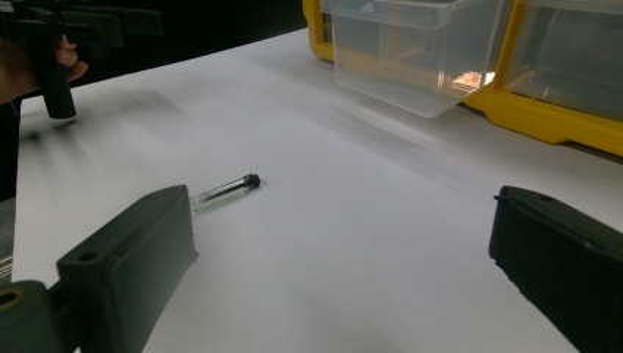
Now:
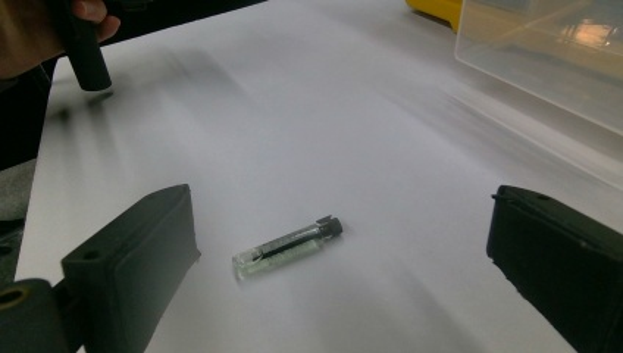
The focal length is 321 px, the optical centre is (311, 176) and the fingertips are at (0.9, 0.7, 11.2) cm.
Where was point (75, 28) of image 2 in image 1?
[51, 70]
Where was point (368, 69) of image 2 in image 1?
[283, 96]
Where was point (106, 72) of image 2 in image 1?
[72, 104]
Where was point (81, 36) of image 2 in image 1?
[55, 75]
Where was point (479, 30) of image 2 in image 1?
[350, 65]
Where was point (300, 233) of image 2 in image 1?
[232, 184]
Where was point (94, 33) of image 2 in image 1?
[66, 74]
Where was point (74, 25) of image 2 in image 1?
[50, 68]
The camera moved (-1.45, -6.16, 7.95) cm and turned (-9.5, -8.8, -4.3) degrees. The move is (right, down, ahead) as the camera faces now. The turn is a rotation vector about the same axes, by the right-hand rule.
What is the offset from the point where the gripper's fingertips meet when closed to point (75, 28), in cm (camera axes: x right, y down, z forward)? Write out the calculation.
In image 1: (51, 70)
Lens distortion: small
Without the rotation = (51, 70) rotated by (9.5, 8.8, 4.3) degrees = (119, 5)
Parallax in x = 119 - 75 = 44 px
Pixels from centre = 119 - 311 = -192 px
Depth = (focal length * move right - pixels from centre * move ahead) / parallax = (321 * (-1.45) - (-192) * 7.95) / 44 = (-465.45 - (-1526.4)) / 44 = 1060.95 / 44 = 24.1 cm
Right of the camera ≈ -17.9 cm
Down from the camera ≈ -11.2 cm
Offset = (right, down, depth) - fingertips = (-17.9, -11.2, 24.1) - (0.9, 0.7, 11.2) = (-18.8, -11.9, 12.9) cm
If I closed now, would that point be between the fingertips? no
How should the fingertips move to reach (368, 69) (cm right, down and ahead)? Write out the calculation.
In image 1: (283, 96)
Lens distortion: small
Without the rotation = (283, 96) rotated by (9.5, 8.8, 4.3) degrees = (341, 36)
Parallax in y = 36 - 69 = -33 px
Pixels from centre = 36 - 176 = -140 px
Depth = (focal length * move down - pixels from centre * move ahead) / parallax = (321 * (-6.16) - (-140) * 7.95) / (-33) = (-1977.36 - (-1113)) / (-33) = -864.36 / (-33) = 26.2 cm
Right of the camera = (x - centre x) * depth / focal length = (368 - 311) * 26.2 / 321 = 4.7 cm
Down from the camera = (y - centre y) * depth / focal length = (69 - 176) * 26.2 / 321 = -8.7 cm
Offset = (right, down, depth) - fingertips = (4.7, -8.7, 26.2) - (0.9, 0.7, 11.2) = (3.8, -9.4, 15.0) cm
If I closed now, would that point be between the fingertips? no
